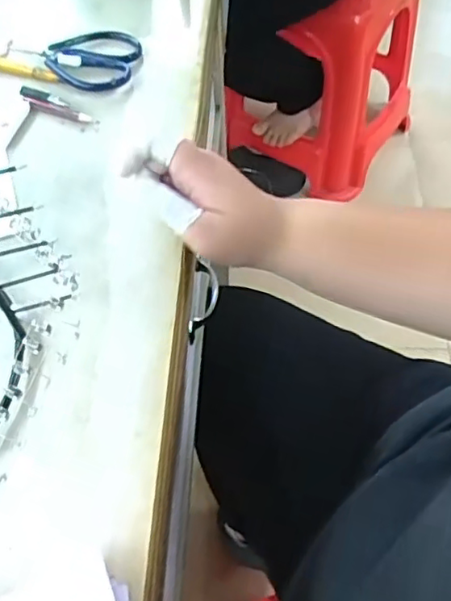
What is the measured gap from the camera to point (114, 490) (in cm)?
33.6

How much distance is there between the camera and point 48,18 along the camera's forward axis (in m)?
0.63

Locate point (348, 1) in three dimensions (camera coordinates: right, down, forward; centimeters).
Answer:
(22.2, -54.5, 111.6)

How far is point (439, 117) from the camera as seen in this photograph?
155.0 cm

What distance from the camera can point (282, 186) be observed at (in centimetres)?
142.1

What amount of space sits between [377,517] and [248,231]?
19.6 cm

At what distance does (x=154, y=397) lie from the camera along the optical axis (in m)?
0.36

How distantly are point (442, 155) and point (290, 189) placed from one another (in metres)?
0.50

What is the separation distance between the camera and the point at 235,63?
1297mm

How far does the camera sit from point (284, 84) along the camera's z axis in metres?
1.31

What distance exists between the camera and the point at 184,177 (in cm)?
38.8

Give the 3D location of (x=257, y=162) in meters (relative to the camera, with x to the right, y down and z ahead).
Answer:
(0.074, -0.321, 1.423)

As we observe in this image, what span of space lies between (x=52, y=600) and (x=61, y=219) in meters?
0.27

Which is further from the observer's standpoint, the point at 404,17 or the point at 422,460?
the point at 404,17

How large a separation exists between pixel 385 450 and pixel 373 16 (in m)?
0.97

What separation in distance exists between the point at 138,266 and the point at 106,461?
12.8cm

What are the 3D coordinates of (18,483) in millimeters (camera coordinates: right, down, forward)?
(-118, 104, 344)

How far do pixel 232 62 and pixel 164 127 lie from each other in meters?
0.88

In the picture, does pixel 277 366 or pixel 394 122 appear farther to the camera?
pixel 394 122

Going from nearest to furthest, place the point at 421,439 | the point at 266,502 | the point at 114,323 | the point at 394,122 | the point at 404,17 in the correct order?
the point at 114,323 < the point at 421,439 < the point at 266,502 < the point at 404,17 < the point at 394,122

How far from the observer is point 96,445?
35.4 centimetres

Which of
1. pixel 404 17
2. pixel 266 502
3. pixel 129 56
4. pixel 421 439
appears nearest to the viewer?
pixel 421 439
